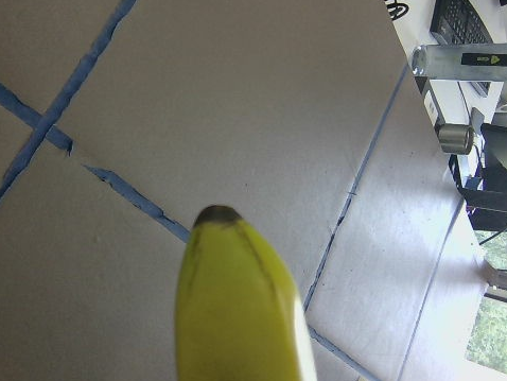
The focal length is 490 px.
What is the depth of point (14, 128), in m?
0.30
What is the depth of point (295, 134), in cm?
51.9
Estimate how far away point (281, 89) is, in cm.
49.2
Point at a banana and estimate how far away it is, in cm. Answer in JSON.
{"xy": [243, 343], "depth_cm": 13.6}
